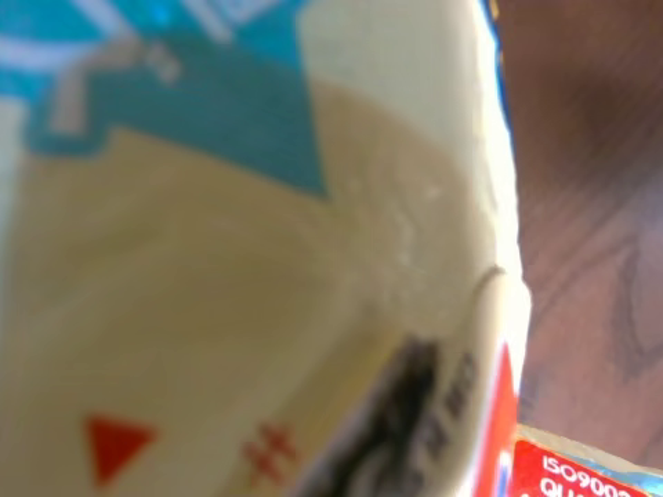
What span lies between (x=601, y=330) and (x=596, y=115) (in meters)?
0.10

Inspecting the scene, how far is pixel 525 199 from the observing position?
210 mm

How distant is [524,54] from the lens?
0.22m

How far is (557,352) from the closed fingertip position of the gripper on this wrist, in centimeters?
15.5

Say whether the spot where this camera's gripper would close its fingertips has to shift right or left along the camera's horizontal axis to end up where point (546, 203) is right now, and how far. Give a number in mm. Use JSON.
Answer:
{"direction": "right", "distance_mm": 106}

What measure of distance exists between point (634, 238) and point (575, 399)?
85 mm

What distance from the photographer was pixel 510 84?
8.49 inches

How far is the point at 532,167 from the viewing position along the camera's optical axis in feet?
0.70

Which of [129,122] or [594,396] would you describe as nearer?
[129,122]

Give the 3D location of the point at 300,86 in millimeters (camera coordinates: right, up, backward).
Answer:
(-13, 68, -186)

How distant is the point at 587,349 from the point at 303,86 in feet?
0.57

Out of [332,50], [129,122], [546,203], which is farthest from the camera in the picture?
[546,203]

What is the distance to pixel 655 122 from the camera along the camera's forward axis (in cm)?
24.1

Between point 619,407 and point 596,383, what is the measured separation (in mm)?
17

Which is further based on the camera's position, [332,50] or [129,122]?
[332,50]

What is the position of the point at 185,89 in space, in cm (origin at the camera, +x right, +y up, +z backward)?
(-5.8, 6.4, -17.5)

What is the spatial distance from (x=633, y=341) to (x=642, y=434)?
0.136 feet

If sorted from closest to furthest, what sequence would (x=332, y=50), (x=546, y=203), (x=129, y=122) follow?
(x=129, y=122)
(x=332, y=50)
(x=546, y=203)

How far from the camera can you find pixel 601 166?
0.743 feet

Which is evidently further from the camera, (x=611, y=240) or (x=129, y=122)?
(x=611, y=240)

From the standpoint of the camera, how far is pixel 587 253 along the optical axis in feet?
0.71

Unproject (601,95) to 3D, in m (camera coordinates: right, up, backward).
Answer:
(0.134, 0.076, -0.232)

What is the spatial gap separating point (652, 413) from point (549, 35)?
186 mm

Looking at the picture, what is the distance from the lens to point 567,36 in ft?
0.75

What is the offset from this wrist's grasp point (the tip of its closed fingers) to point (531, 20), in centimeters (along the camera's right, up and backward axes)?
(10.5, 14.5, -12.9)

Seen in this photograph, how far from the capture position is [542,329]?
0.20 m

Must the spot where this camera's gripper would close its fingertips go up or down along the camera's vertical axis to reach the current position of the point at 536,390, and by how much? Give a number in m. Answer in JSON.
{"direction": "down", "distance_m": 0.027}
